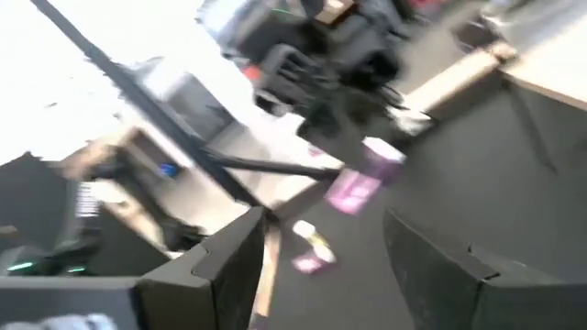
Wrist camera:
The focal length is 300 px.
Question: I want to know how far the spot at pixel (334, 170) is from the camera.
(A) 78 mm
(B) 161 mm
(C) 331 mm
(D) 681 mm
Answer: D

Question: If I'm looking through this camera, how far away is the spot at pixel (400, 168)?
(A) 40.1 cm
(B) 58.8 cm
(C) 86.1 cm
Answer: B

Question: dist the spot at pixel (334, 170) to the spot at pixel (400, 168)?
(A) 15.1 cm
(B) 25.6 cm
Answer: A

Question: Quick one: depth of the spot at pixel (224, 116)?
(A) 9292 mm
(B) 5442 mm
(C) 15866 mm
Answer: B

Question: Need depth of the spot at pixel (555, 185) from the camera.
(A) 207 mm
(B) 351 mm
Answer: B

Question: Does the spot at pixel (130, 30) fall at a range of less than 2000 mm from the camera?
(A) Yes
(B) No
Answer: B

